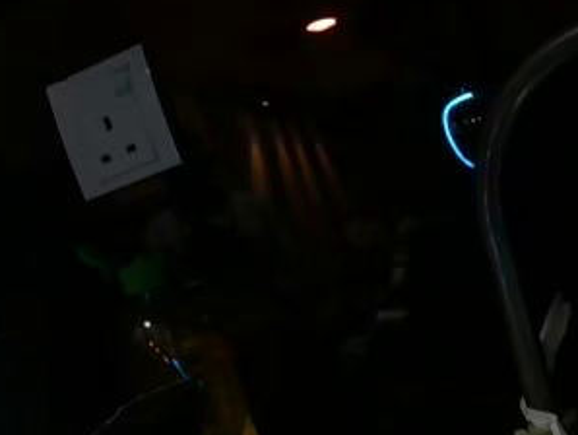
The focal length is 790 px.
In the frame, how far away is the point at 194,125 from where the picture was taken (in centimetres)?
52.3

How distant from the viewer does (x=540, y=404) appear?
15.57 inches

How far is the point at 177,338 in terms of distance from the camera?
466 mm

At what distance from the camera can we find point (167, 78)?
0.526 m

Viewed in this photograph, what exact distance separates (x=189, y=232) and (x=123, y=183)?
57mm

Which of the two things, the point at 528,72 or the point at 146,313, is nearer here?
the point at 528,72

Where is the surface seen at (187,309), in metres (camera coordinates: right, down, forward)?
(-0.060, 0.055, 0.474)

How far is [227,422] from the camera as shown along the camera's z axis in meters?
0.458

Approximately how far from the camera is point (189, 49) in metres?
0.518

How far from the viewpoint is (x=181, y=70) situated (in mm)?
522

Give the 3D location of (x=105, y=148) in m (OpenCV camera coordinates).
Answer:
(-0.122, -0.046, 0.548)

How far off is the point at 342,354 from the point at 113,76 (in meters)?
0.238

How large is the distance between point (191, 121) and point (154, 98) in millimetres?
30

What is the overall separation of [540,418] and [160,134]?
30.3 cm

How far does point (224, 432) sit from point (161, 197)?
0.547 ft

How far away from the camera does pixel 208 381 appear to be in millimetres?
458

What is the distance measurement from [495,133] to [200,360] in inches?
8.45

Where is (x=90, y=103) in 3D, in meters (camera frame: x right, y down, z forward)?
(-0.132, -0.075, 0.549)

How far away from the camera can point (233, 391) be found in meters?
0.459
